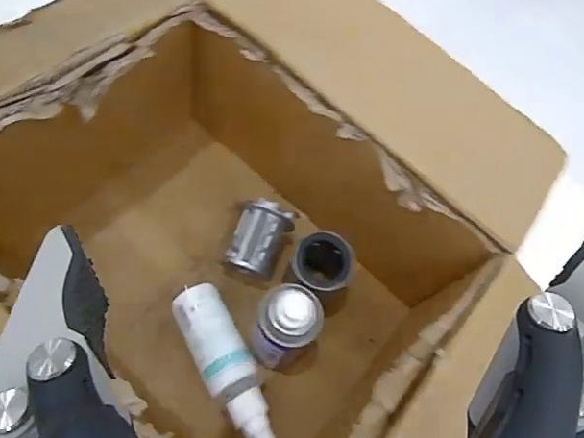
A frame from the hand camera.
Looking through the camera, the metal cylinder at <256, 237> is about 395 mm away.
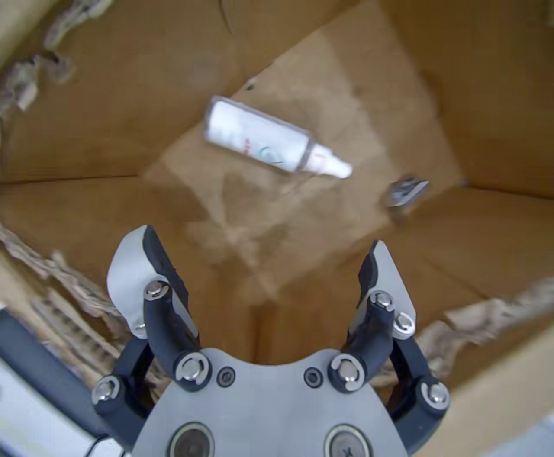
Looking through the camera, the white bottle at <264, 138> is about 174 mm away.
